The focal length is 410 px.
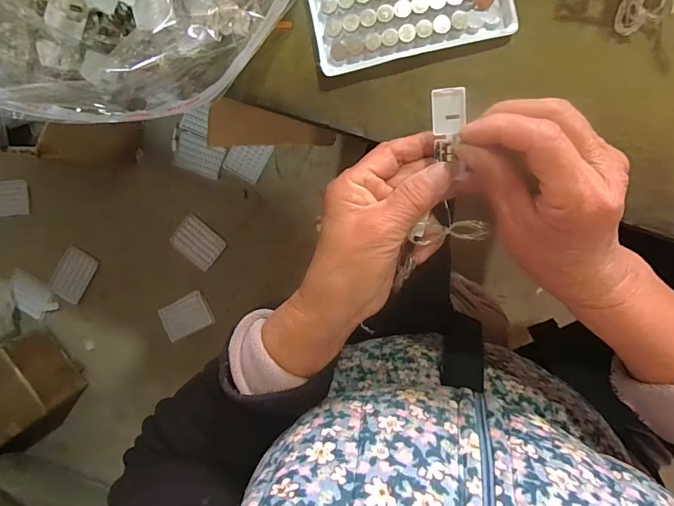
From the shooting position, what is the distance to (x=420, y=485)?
8.80 inches

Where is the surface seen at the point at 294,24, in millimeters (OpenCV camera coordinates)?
(-30, -161, 276)

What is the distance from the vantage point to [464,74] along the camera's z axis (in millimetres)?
273

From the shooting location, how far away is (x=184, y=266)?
3.625 feet

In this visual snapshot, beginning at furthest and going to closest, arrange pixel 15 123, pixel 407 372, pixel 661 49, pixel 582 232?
pixel 15 123 → pixel 407 372 → pixel 661 49 → pixel 582 232

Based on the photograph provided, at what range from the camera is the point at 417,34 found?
26.2cm

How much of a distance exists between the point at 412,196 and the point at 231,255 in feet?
2.91

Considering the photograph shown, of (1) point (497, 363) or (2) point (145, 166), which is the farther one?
(2) point (145, 166)

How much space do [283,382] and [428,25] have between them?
25.6 cm

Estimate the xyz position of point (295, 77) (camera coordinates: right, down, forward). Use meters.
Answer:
(-0.030, -0.126, 0.283)

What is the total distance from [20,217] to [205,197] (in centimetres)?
70.4

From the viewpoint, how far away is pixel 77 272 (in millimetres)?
1125

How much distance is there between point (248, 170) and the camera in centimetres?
102.5

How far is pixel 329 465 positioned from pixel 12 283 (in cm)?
126.3

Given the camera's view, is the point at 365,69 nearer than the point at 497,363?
Yes

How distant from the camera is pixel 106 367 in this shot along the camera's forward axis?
1.21 m

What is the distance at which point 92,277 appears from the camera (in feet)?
3.75

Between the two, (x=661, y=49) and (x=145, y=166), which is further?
(x=145, y=166)

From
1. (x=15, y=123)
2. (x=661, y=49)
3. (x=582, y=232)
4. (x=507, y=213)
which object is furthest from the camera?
(x=15, y=123)

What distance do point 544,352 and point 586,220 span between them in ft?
1.17

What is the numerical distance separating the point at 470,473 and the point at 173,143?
3.361 ft

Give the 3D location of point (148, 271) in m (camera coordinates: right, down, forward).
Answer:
(-0.512, 0.045, 1.115)

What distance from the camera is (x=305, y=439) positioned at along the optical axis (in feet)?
0.86
